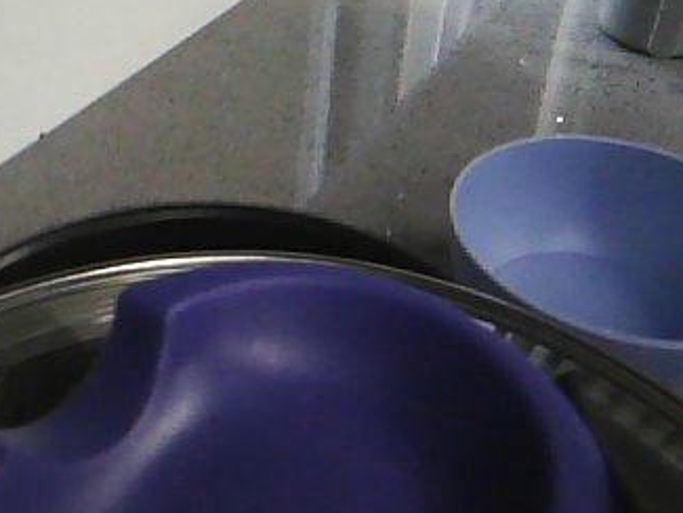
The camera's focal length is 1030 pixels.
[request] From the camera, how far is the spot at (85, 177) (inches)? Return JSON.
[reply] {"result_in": 21.8}
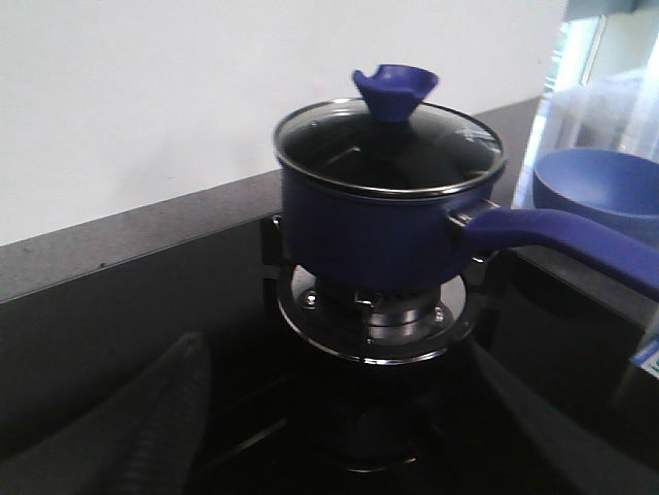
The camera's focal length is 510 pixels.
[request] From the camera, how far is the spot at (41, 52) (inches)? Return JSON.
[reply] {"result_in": 17.3}
